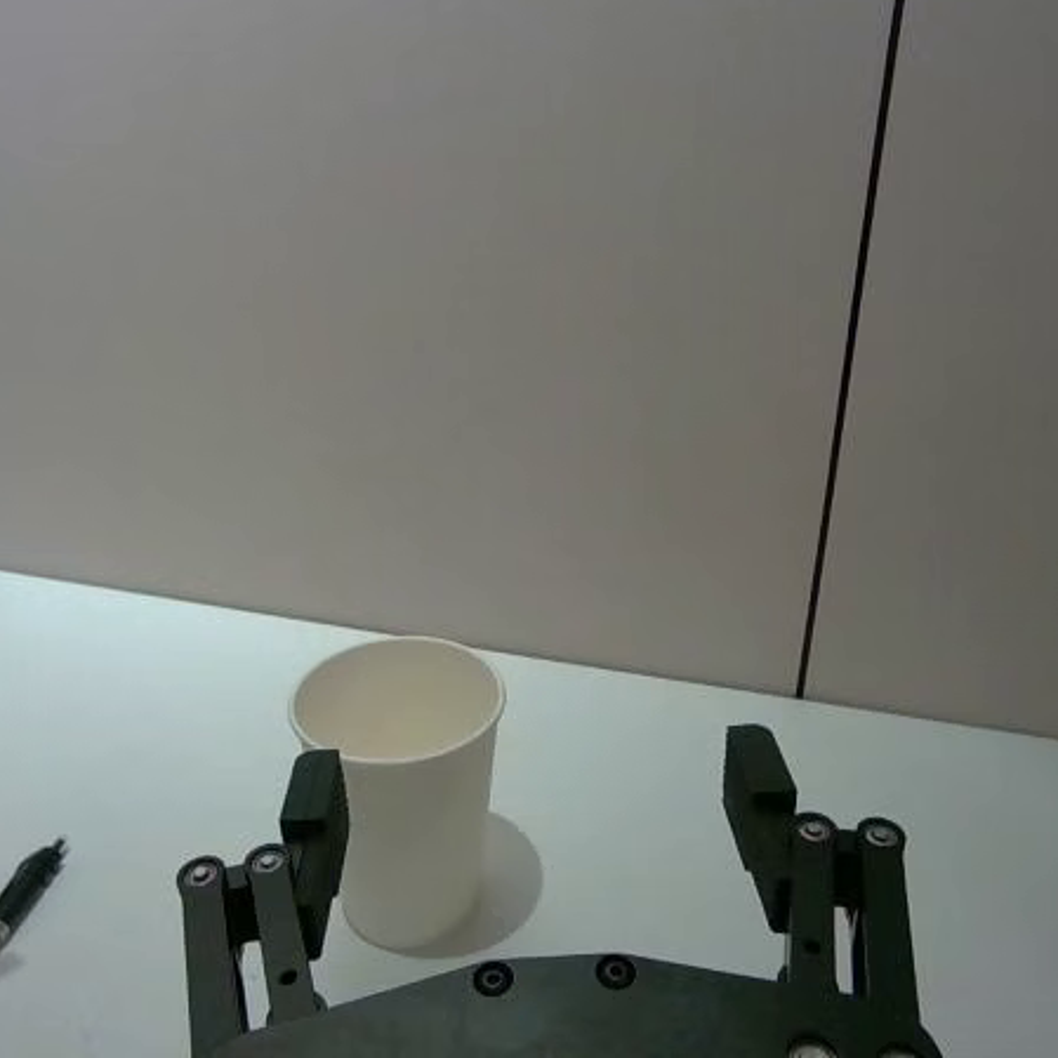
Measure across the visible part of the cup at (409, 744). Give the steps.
Physical size ≈ 13.3 cm
Opposite edges: (380, 638), (459, 927)
Size in the image = √((459 - 380)² + (927 - 638)²) = 300 px
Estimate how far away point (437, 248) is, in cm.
51.0
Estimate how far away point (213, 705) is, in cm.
54.7
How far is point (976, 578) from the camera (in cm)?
49.6
